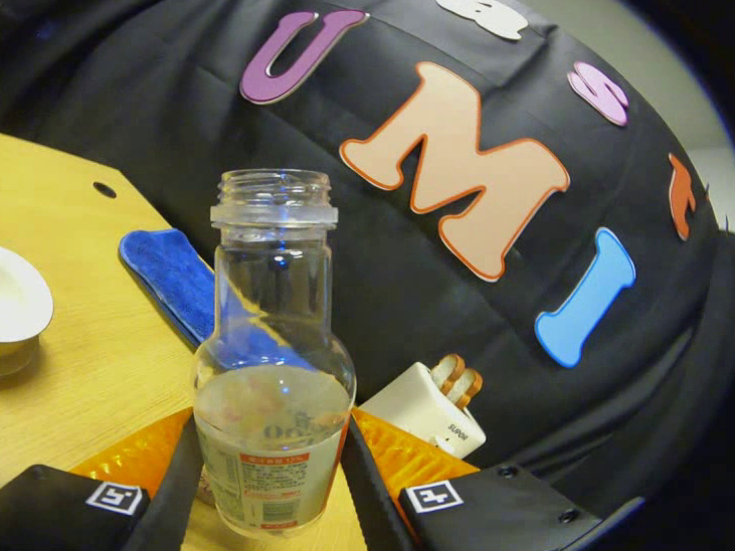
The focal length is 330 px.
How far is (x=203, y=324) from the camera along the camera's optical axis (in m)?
0.349

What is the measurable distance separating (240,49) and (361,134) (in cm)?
42.5

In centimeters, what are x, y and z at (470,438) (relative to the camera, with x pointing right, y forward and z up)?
(13.8, 32.7, -21.5)

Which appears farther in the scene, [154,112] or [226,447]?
[154,112]

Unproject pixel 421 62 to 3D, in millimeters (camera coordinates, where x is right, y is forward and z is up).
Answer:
(160, 551, 510)

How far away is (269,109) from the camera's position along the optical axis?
1.872 feet

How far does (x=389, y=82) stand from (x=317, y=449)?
690 millimetres

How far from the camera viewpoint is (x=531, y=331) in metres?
0.551

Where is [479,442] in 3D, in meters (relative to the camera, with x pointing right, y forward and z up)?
(0.152, 0.328, -0.223)

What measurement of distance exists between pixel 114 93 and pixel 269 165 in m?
0.622

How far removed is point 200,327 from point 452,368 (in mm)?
341

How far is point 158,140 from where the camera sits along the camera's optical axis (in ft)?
1.945

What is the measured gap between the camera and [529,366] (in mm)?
551

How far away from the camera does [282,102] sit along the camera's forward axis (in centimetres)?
56.8

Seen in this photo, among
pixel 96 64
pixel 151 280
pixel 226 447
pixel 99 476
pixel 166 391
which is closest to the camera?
pixel 99 476

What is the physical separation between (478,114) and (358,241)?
390mm

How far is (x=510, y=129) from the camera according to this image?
546 mm

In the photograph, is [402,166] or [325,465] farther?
[402,166]

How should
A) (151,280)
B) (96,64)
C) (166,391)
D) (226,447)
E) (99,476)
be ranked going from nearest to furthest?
(99,476) < (226,447) < (166,391) < (151,280) < (96,64)

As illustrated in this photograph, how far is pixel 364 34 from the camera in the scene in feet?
1.810

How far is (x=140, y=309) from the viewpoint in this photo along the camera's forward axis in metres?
0.321

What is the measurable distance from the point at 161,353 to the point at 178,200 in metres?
0.465

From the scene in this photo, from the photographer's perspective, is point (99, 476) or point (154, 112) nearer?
point (99, 476)
